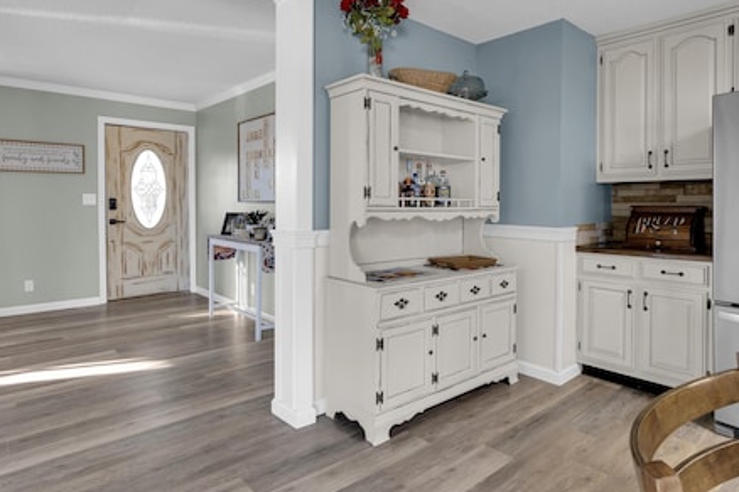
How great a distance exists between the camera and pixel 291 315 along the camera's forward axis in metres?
2.77

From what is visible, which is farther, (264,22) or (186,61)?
(186,61)

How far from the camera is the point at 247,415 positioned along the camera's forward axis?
9.59ft

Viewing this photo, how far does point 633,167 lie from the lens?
3298 millimetres

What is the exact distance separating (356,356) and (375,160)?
41.6 inches

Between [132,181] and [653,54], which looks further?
[132,181]

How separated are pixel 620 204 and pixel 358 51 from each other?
7.68 feet

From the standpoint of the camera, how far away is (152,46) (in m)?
4.03

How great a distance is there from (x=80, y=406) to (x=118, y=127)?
4.01 m

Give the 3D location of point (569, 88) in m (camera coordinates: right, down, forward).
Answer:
(1.38, -1.09, 3.20)

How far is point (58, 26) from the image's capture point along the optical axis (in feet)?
11.8

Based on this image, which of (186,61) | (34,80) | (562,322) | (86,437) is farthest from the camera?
(34,80)

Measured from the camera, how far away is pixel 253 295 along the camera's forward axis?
5359mm

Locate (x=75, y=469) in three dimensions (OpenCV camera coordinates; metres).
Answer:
(-1.36, 1.03, 2.41)

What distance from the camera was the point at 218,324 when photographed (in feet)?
16.5

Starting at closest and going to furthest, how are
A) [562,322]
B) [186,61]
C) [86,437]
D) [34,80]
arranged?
[86,437]
[562,322]
[186,61]
[34,80]

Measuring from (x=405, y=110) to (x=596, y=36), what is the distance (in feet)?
5.24

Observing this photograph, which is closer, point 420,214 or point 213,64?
point 420,214

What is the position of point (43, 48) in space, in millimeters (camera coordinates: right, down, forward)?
(-2721, -1671, 4127)

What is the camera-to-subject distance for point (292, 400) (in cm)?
281

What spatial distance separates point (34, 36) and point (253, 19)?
71.9 inches

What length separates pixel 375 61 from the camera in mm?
2728

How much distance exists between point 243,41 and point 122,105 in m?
2.77
